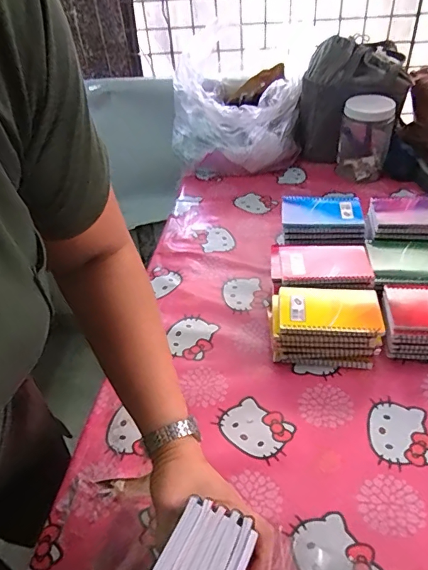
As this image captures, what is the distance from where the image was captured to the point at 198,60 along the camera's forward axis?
3.426ft

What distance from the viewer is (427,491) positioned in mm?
473

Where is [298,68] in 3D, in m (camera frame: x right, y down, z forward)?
(0.196, -0.505, 1.034)

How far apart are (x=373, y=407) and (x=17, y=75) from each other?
515 mm

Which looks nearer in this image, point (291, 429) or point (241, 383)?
point (291, 429)

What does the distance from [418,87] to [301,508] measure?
94.6cm

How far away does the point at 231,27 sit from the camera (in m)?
1.010

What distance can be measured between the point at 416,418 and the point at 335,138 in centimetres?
64.4

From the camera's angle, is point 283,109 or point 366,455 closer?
point 366,455

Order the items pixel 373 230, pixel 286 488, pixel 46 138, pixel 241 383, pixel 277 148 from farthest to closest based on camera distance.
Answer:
pixel 277 148
pixel 373 230
pixel 241 383
pixel 286 488
pixel 46 138

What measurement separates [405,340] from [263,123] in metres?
0.574

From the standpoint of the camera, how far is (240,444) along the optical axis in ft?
1.739

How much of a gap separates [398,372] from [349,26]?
31.31 inches

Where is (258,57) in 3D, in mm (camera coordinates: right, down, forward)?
(104, -532, 1036)

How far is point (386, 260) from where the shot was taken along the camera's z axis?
27.67 inches

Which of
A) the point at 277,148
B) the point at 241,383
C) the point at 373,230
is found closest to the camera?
the point at 241,383

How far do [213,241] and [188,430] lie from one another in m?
0.465

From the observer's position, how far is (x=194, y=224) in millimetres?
882

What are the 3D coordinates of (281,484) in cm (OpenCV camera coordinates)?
(7.5, 22.3, 49.2)

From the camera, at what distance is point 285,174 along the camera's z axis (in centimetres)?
100.7

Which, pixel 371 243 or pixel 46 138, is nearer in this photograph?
pixel 46 138

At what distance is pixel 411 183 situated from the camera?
936mm

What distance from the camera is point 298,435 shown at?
1.764ft
